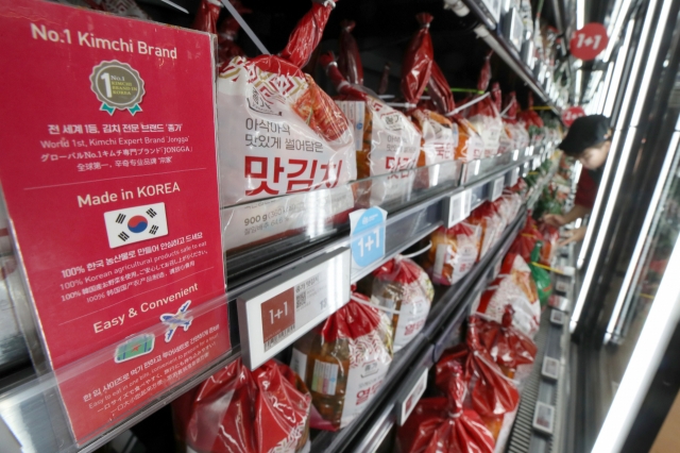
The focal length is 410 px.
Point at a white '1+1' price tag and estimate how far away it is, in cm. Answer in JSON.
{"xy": [410, 399], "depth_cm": 58.8}
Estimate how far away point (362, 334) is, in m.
0.495
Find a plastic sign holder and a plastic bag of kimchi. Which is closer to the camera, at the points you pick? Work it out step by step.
Plastic sign holder: at (291, 305), depth ≈ 32.4 cm
Plastic bag of kimchi: at (423, 115), depth ≈ 57.8 cm
Depths: 32.4 < 57.8
Closer: plastic sign holder
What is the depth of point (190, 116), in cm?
23.9
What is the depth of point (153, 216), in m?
0.237
